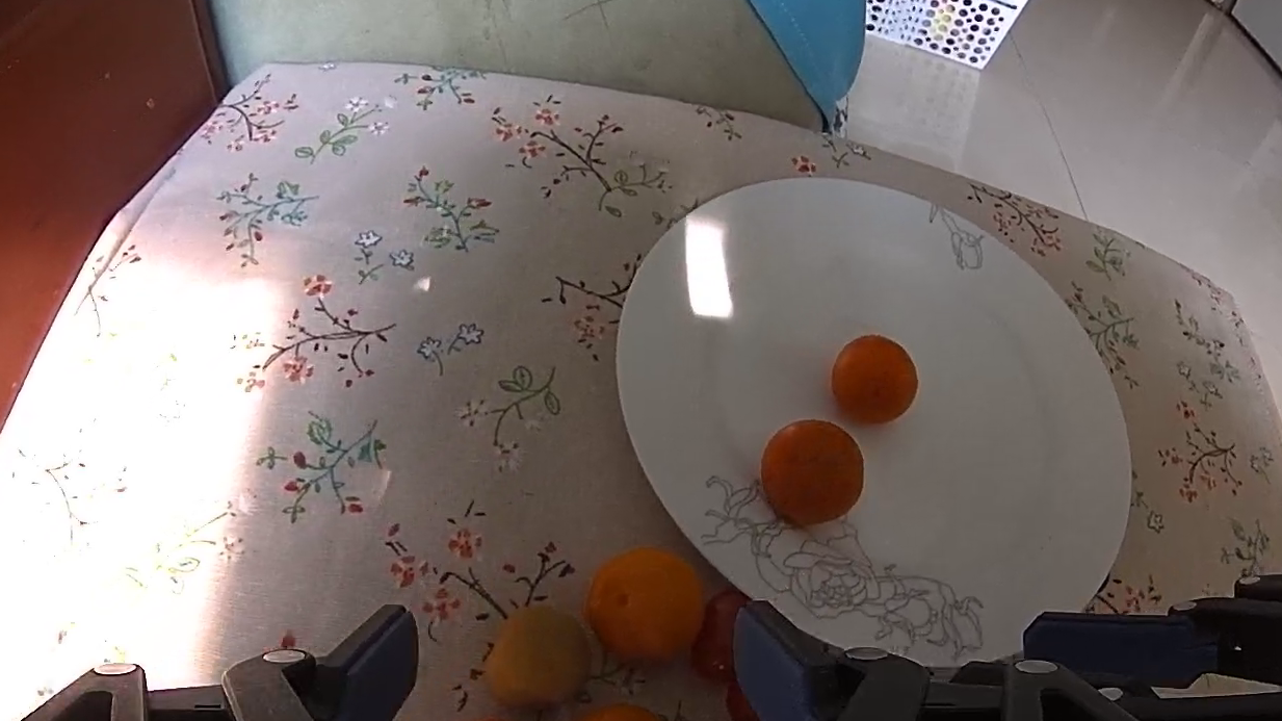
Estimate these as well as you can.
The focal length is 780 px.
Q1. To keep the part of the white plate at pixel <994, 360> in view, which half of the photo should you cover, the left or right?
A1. left

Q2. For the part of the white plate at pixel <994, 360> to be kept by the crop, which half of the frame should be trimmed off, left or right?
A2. left

